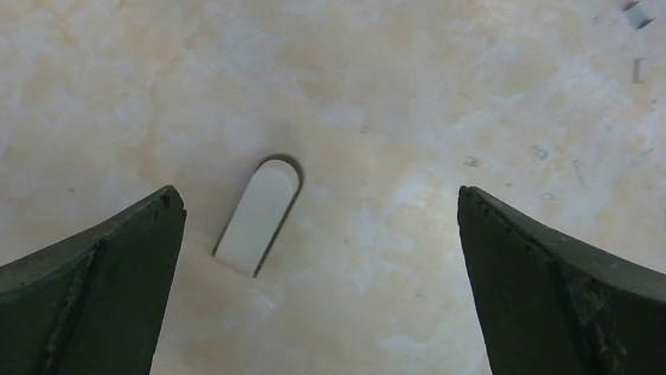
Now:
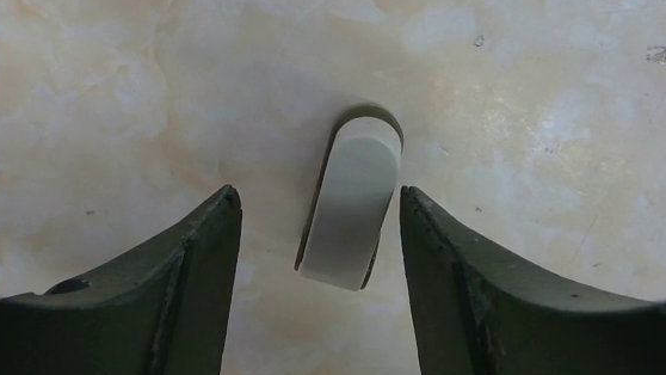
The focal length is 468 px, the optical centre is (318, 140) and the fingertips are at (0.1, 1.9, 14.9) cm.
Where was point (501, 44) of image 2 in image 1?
[378, 135]
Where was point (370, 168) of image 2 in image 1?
[274, 197]
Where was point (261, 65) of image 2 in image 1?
[221, 113]
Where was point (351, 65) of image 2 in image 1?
[280, 126]
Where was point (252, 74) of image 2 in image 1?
[213, 118]
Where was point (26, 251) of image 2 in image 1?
[12, 210]
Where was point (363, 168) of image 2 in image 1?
[269, 196]
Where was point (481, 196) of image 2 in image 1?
[349, 233]
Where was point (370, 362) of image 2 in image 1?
[252, 340]
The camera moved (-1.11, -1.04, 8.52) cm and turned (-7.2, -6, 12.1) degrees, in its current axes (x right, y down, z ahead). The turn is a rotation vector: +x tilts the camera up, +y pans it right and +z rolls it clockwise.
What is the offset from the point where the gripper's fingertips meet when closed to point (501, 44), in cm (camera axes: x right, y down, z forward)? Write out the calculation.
Match in image 1: (378, 135)
Lens distortion: small
Corrected for the turn = (378, 135) rotated by (7.2, 6, -12.1) degrees = (421, 57)
Parallax in x = 421 - 501 = -80 px
Pixels from centre = 421 - 318 = 103 px
Depth = (focal length * move right - pixels from centre * move ahead) / parallax = (468 * (-1.11) - 103 * 8.52) / (-80) = (-519.48 - 877.56) / (-80) = -1397.04 / (-80) = 17.5 cm
Right of the camera = (x - centre x) * depth / focal length = (501 - 318) * 17.5 / 468 = 6.8 cm
Down from the camera = (y - centre y) * depth / focal length = (44 - 140) * 17.5 / 468 = -3.6 cm
From the fingertips = (right, down, depth) - fingertips = (6.8, -3.6, 17.5) - (0.1, 1.9, 14.9) = (6.7, -5.5, 2.6) cm
Between the fingers? no
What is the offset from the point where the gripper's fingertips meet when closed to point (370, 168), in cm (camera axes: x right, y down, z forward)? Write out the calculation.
Match in image 1: (274, 197)
Lens distortion: small
Corrected for the turn = (274, 197) rotated by (7.2, 6, -12.1) degrees = (330, 141)
Parallax in x = 330 - 370 = -40 px
Pixels from centre = 330 - 318 = 12 px
Depth = (focal length * move right - pixels from centre * move ahead) / parallax = (468 * (-1.11) - 12 * 8.52) / (-40) = (-519.48 - 102.24) / (-40) = -621.72 / (-40) = 15.5 cm
Right of the camera = (x - centre x) * depth / focal length = (370 - 318) * 15.5 / 468 = 1.7 cm
Down from the camera = (y - centre y) * depth / focal length = (168 - 140) * 15.5 / 468 = 0.9 cm
From the fingertips = (right, down, depth) - fingertips = (1.7, 0.9, 15.5) - (0.1, 1.9, 14.9) = (1.6, -1.0, 0.6) cm
Between the fingers? maybe
